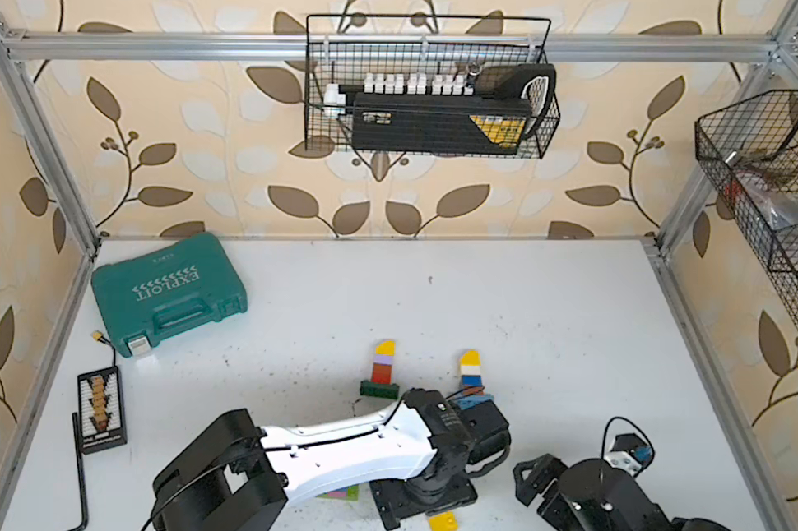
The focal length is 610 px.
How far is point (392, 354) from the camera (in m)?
1.07
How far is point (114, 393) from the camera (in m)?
0.99
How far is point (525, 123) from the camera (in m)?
0.85
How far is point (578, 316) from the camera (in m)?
1.11
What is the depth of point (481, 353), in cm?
106.6
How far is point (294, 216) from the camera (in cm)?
122.2
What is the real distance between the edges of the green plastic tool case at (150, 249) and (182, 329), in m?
0.17
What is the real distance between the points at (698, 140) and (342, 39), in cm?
54.6
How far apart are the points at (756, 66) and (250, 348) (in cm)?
93.8
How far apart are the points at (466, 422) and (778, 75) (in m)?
0.75
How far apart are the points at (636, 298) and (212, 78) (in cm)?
85.7
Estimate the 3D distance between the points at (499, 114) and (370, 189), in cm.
36.7
